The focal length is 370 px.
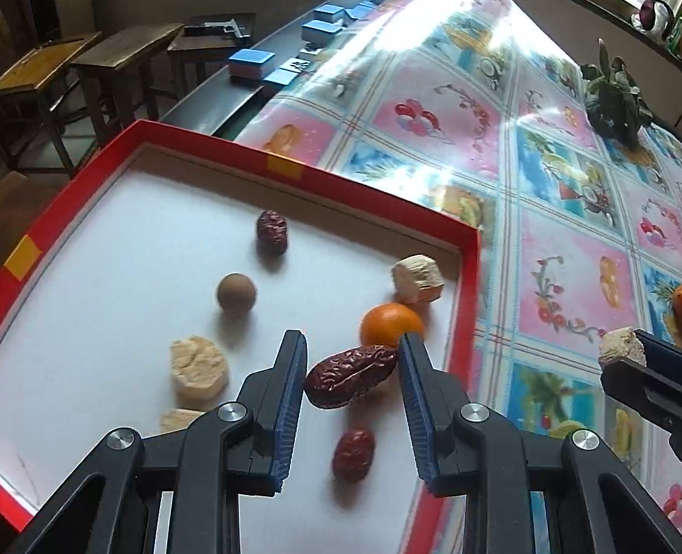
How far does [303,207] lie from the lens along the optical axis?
0.809 ft

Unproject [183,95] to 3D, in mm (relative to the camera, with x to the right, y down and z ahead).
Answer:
(-575, -645, 1157)

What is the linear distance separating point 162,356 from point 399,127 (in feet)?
0.87

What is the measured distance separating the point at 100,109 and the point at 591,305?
4.930 ft

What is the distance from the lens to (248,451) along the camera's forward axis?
0.244 feet

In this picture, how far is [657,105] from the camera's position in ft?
3.18

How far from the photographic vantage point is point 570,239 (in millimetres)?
283

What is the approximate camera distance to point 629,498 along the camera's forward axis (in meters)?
0.05

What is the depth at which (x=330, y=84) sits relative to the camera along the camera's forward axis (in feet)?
1.00

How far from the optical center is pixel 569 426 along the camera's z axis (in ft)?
0.64

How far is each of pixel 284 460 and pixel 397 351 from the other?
5.8cm

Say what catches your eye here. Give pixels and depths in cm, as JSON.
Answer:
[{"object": "red tray", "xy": [468, 247], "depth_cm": 23.4}]

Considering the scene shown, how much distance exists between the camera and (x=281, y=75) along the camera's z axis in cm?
32.5

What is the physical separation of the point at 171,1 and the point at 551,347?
175.0 centimetres

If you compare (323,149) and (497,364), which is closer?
(497,364)

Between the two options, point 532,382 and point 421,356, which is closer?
point 421,356

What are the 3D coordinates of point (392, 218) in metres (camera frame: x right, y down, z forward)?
(0.034, -0.039, 0.242)

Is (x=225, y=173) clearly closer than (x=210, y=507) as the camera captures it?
No
